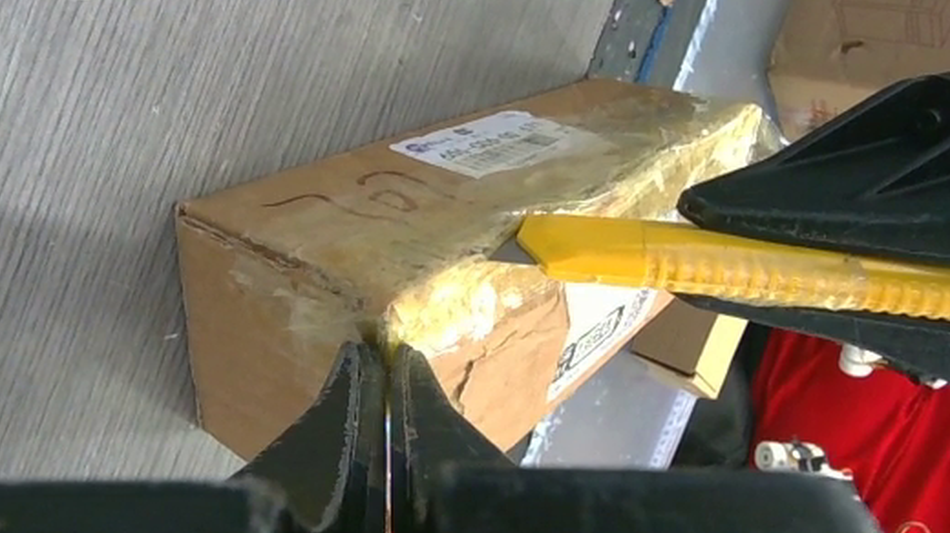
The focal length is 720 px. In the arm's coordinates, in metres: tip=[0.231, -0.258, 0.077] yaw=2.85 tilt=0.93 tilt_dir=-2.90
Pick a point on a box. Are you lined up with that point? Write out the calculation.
Box: at (291, 271)
Spot straight below the gripper: (200, 271)
Gap right in the image ≈ -0.006 m, ignoring height (the point only appears right of the landing spot because of the viewpoint)
Gap up in the image ≈ 0.017 m
Image right, in the arm's axes = (cos(yaw), sin(yaw)) = (cos(2.85), sin(2.85)) = (-0.958, 0.287)
Image up, in the arm's axes = (-sin(yaw), cos(yaw)) = (-0.287, -0.958)
Move = gap right × image right + gap up × image up = -0.006 × (-0.958, 0.287) + 0.017 × (-0.287, -0.958) = (0.001, -0.018) m
New position = tip + move = (0.231, -0.258) + (0.001, -0.018) = (0.232, -0.276) m
Length of the move = √(0.001² + (-0.018)²) = 0.018 m
Lined up (within 0.02 m)? 0.018 < 0.02, so yes
